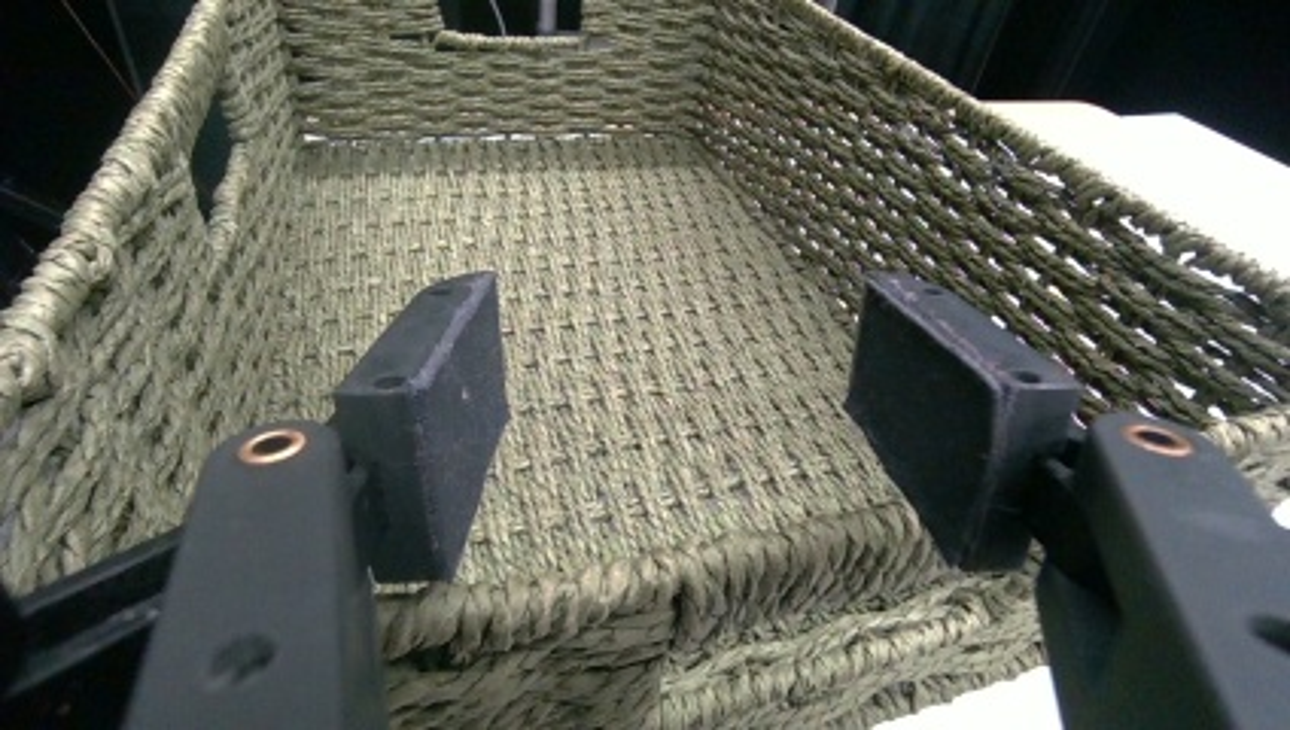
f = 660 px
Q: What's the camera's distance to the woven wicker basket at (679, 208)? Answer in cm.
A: 38.6 cm
